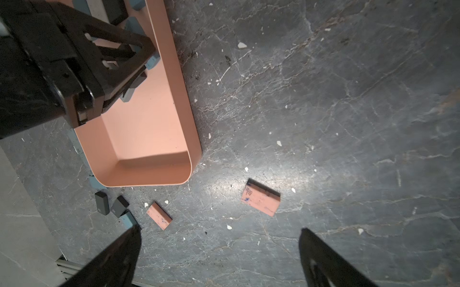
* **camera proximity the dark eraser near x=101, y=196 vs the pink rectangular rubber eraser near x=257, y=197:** the pink rectangular rubber eraser
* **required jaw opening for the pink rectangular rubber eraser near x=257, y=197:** 3 cm
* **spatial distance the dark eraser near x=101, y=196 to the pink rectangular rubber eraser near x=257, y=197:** 32 cm
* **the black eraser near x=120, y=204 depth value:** 31 cm
